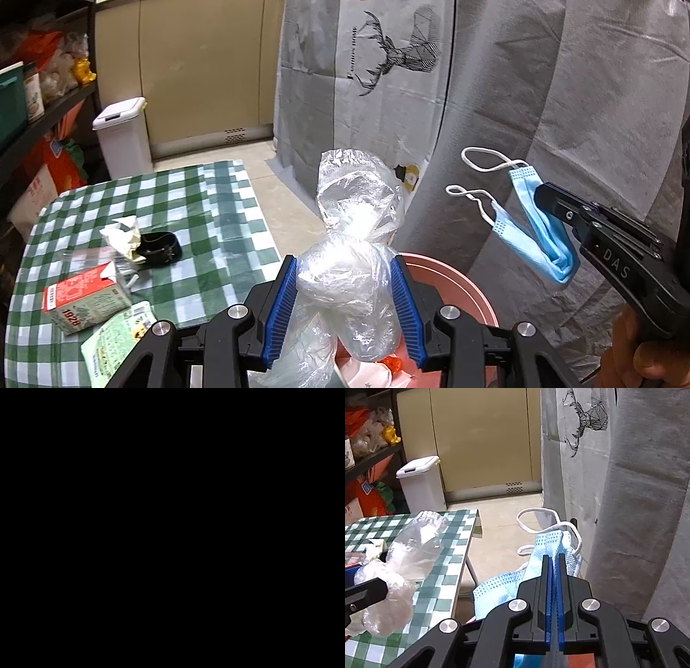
Identify whichever of point (441, 412) and point (409, 562) lies farther from the camera.
=> point (441, 412)
Is point (640, 426) further back in the scene than point (620, 466)? Write 1 for yes and 0 for no.
=> 0
camera to point (454, 495) distance pls
Report lengths in centimetres.
=> 134.6cm
How much distance separates the camera from point (623, 636)? Report lengths in centimetres.
=> 6.1cm
Compute the depth of point (655, 573) in camera coordinates. Report lengths in centimetres.
=> 24.4cm
How far is point (655, 573) located from point (441, 412)? Report lengths in centimetres.
=> 124.1cm
